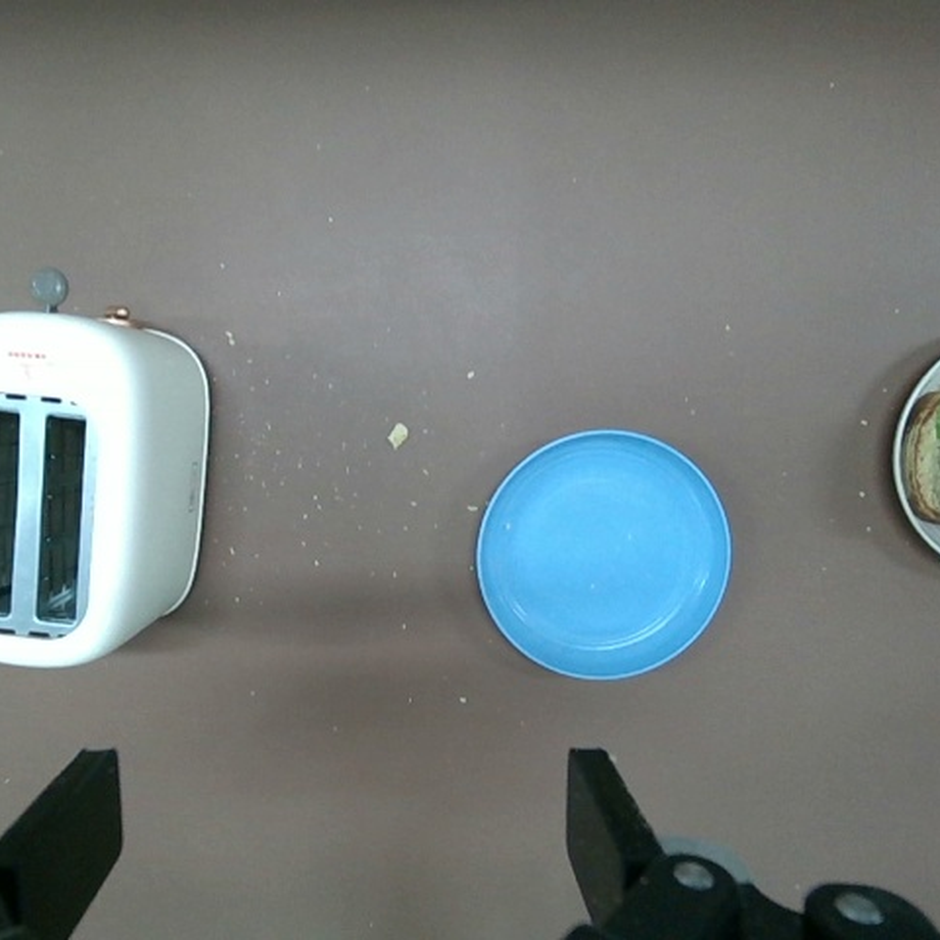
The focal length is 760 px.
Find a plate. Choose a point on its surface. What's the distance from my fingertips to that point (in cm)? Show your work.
Where the fingertips would meet: at (346, 765), depth ≈ 16.4 cm
Plate: at (604, 557), depth ≈ 61.1 cm
Forward = object depth - fingertip depth = 61.1 - 16.4 = 44.7 cm
Right of the fingertips ≈ 17.9 cm
Down from the fingertips ≈ 0.1 cm
Straight-line distance = sqrt(forward^2 + right^2 + down^2) = sqrt(44.7^2 + 17.9^2 + 0.1^2) = 48.2 cm
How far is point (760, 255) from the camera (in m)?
0.59
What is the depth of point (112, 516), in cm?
45.9
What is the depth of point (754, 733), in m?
0.63
